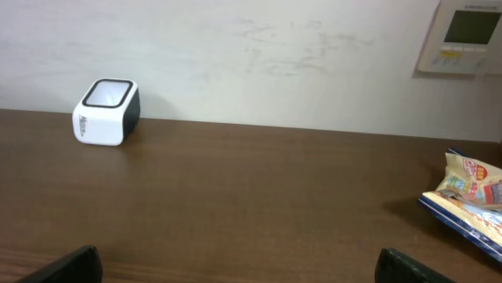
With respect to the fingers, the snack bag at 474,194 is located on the right.
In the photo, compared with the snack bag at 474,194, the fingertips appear lower.
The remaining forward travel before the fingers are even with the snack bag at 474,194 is 268 millimeters.
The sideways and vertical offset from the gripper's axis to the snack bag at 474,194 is 331 millimeters to the right and 141 millimeters down.
